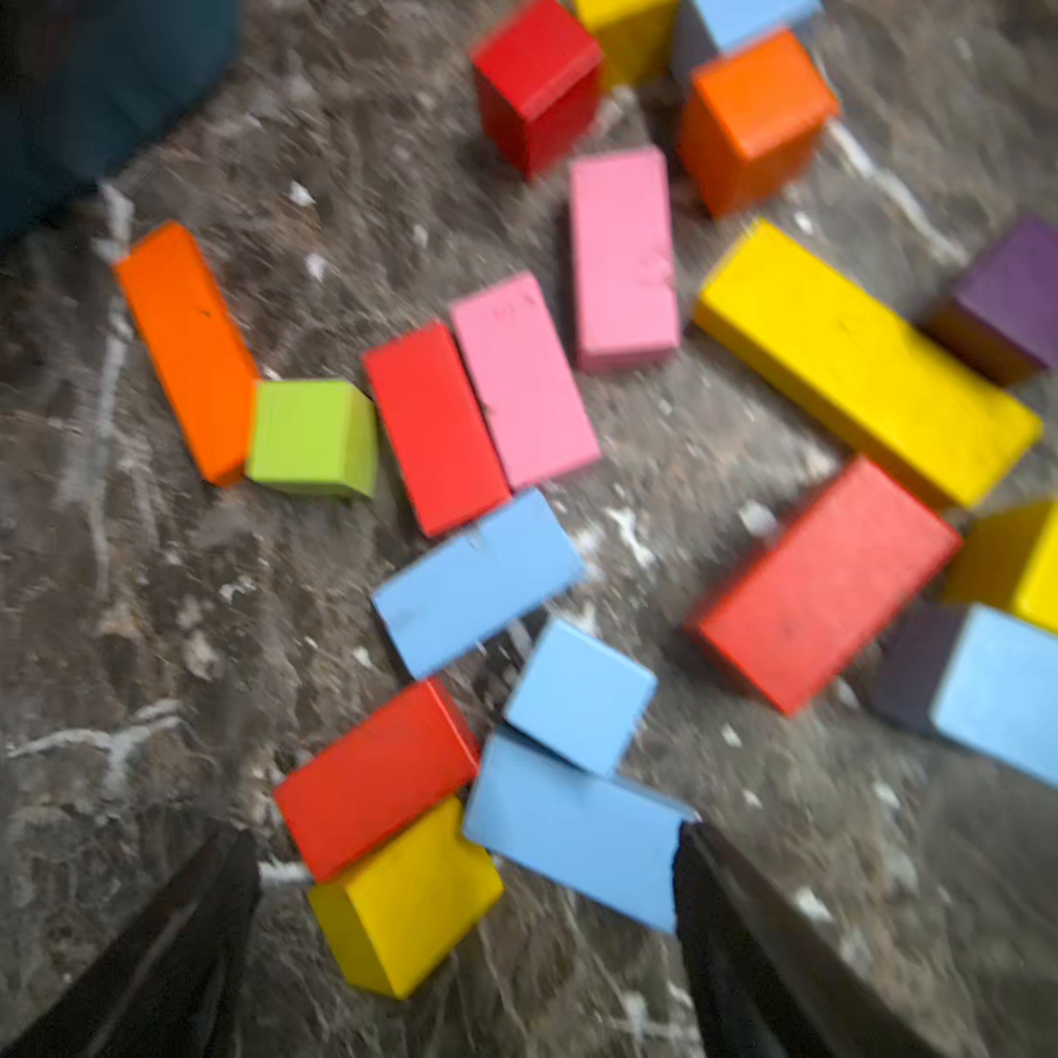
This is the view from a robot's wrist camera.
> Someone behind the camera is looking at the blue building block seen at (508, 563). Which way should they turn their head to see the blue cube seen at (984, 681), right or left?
right
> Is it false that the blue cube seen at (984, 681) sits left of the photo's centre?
yes
